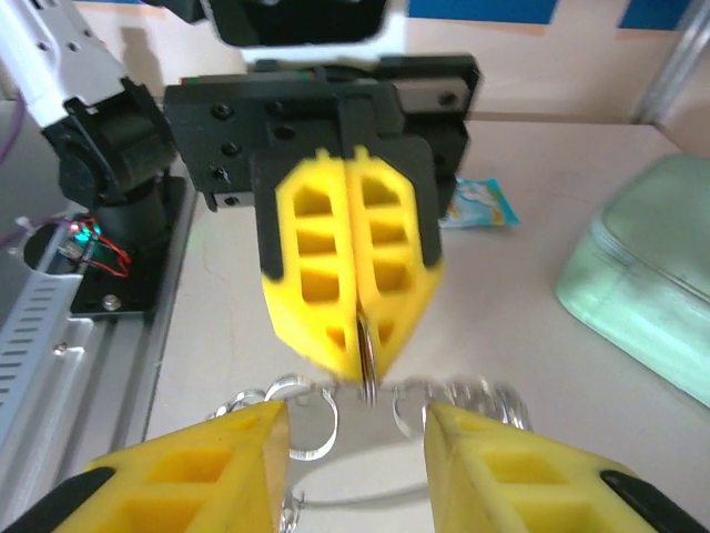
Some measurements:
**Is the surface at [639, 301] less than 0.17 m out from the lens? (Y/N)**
N

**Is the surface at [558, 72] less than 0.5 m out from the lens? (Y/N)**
N

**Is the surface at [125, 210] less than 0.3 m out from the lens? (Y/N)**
N

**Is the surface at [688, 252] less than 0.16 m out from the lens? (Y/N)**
N

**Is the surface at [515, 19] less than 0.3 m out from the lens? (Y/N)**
N

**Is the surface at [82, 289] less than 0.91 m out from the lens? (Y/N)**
Y

